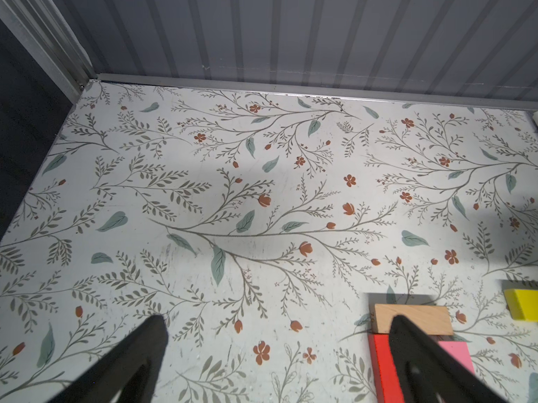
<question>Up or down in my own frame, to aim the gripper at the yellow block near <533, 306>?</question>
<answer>Down</answer>
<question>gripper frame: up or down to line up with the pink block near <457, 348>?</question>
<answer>Down</answer>
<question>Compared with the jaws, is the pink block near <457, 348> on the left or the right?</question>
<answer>Right</answer>
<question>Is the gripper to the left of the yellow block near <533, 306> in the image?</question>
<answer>Yes</answer>
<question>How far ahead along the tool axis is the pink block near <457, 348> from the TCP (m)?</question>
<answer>0.072 meters</answer>
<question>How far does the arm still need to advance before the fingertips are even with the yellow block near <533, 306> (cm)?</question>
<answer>10.5 centimeters</answer>
